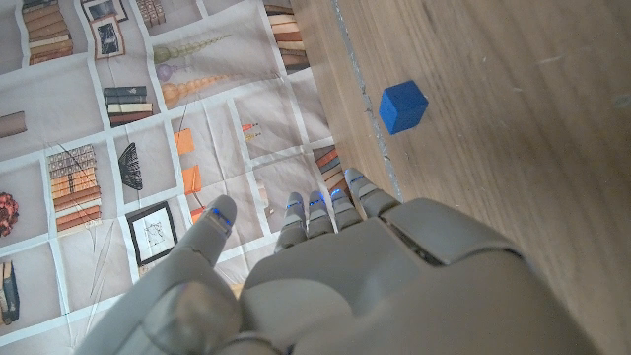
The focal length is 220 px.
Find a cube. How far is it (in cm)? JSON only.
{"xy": [403, 105], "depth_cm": 16.6}
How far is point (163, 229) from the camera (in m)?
0.48
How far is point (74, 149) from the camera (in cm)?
51.3
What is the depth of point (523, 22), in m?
0.09
